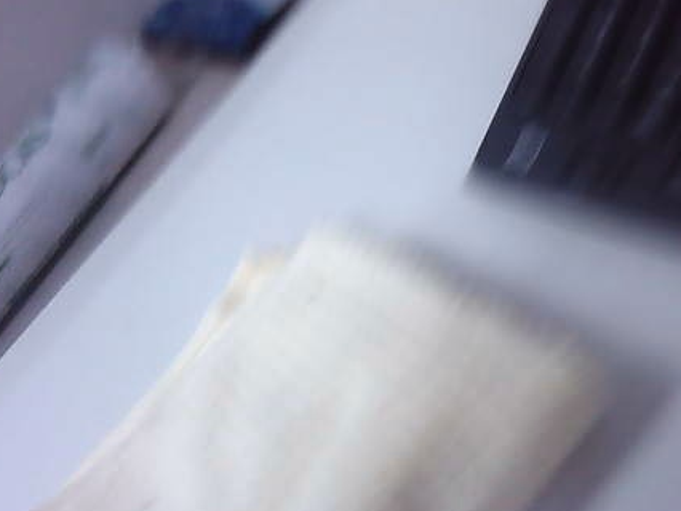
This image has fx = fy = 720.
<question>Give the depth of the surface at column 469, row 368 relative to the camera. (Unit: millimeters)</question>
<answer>249 millimeters</answer>
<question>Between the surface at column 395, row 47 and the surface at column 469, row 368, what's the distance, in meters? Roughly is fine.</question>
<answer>0.24 meters</answer>
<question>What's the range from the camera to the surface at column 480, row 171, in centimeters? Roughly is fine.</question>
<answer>33 centimeters</answer>
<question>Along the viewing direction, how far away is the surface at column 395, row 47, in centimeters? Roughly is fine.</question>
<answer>43 centimeters</answer>
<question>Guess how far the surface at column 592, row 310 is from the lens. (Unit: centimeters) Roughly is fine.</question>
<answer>28 centimeters</answer>
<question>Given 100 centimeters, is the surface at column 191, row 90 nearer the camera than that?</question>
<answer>yes</answer>
